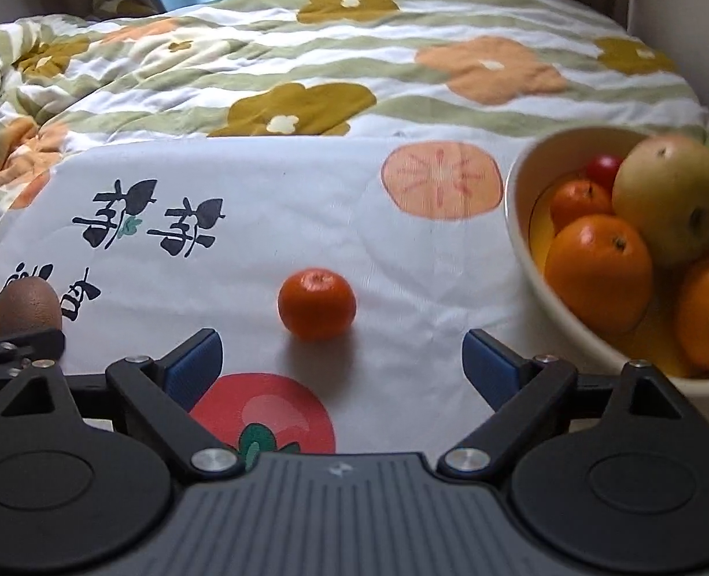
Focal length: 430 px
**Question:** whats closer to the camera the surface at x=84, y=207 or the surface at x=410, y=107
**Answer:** surface at x=84, y=207

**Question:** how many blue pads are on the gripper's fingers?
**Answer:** two of them

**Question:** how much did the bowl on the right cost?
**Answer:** can't tell from the photo

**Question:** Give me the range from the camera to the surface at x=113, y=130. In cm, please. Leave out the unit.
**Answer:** 71

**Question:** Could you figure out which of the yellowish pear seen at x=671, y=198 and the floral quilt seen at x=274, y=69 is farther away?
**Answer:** floral quilt

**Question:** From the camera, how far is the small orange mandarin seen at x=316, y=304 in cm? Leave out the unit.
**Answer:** 20

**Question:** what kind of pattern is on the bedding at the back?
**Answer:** it has big orange and mustard flowers over wavy green and white stripes.

